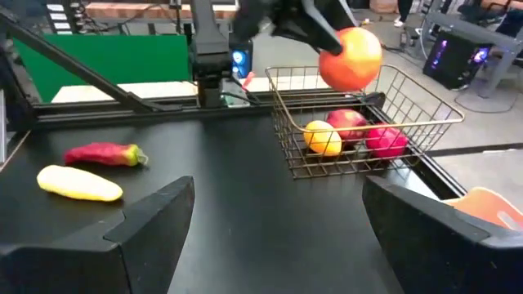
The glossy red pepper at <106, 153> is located 415 millimeters from the end effector's fingertips.
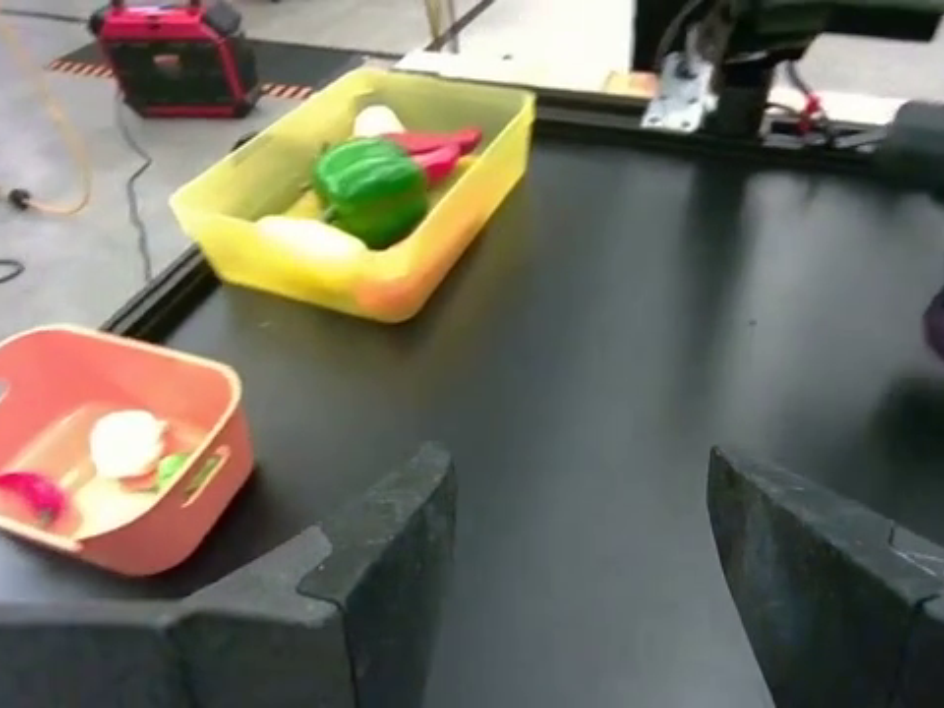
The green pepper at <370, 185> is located 391 millimeters from the end effector's fingertips.
